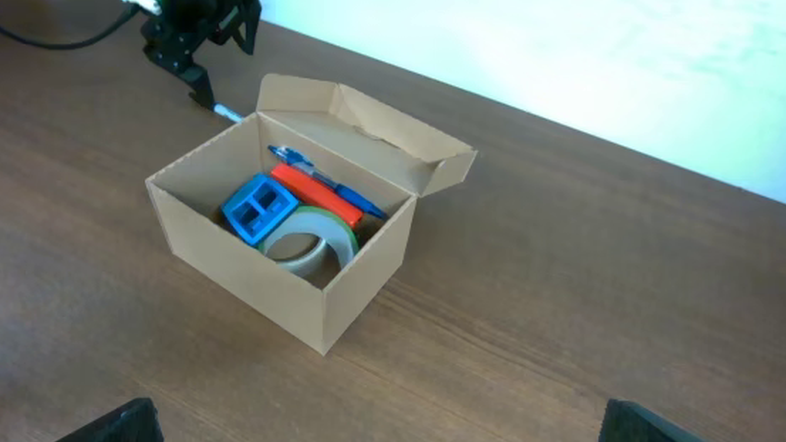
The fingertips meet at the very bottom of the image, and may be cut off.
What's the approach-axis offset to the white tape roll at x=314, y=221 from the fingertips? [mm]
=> 322 mm.
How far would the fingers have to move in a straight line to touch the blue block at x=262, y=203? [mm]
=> 338 mm.
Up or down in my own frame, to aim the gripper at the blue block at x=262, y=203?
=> Down.
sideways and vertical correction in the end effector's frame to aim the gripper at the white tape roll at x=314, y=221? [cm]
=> Left 6.6 cm; down 7.7 cm.
